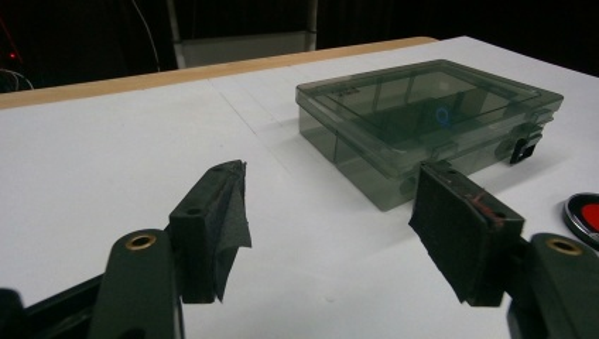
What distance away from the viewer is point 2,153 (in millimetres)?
255

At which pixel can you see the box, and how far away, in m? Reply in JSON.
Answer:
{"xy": [424, 117], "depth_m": 0.289}

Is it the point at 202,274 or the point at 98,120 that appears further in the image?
the point at 98,120

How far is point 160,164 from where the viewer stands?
0.835 ft

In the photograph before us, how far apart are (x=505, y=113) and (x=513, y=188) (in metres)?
0.062

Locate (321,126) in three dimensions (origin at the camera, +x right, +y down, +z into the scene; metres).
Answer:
(0.018, -0.037, 0.261)

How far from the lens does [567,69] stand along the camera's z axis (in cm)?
50.0

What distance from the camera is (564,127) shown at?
338 mm

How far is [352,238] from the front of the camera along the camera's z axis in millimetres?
201

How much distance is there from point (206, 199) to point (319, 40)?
186.8cm

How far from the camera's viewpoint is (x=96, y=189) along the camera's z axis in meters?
0.226

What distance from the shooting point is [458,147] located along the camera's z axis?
220 mm

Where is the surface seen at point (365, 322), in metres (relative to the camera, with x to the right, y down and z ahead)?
(0.034, 0.079, 0.157)

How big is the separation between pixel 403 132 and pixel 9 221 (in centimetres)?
30.6

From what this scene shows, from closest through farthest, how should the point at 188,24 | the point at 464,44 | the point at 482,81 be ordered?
the point at 482,81
the point at 464,44
the point at 188,24

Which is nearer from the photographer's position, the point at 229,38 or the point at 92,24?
the point at 92,24

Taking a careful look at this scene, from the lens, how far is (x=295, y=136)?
299 millimetres

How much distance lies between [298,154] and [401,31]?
170.7 cm
